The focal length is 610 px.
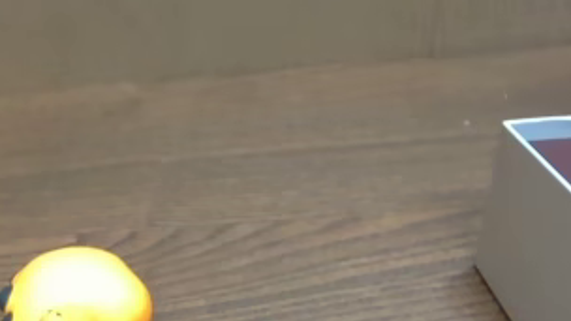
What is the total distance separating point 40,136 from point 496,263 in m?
0.36

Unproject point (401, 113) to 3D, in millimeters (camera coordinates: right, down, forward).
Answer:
(92, -39, 531)

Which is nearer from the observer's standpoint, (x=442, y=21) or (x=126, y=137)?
(x=126, y=137)

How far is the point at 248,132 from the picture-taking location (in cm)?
50.4

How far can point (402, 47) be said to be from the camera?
0.63 meters

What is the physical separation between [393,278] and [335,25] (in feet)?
1.03

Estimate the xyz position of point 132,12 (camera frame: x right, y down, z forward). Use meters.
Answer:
(-0.144, -0.141, 0.560)

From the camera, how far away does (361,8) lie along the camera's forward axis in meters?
0.60

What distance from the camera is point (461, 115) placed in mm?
526

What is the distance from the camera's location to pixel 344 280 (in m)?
0.36

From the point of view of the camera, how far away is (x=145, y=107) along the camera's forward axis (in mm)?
544

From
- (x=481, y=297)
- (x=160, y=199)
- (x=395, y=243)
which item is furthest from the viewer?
(x=160, y=199)

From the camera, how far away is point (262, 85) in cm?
58.4

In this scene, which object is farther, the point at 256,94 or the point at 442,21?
the point at 442,21

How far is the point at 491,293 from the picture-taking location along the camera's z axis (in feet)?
1.14

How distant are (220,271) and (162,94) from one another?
257mm

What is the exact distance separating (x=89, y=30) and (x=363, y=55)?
0.27 meters

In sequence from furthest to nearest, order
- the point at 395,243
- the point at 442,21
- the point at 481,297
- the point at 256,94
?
the point at 442,21, the point at 256,94, the point at 395,243, the point at 481,297

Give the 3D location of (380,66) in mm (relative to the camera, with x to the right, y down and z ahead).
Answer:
(87, -90, 613)

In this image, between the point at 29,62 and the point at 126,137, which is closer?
the point at 126,137

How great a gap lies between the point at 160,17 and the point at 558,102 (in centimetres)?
34.6

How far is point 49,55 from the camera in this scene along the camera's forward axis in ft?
1.86

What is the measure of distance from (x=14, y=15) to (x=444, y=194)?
407mm
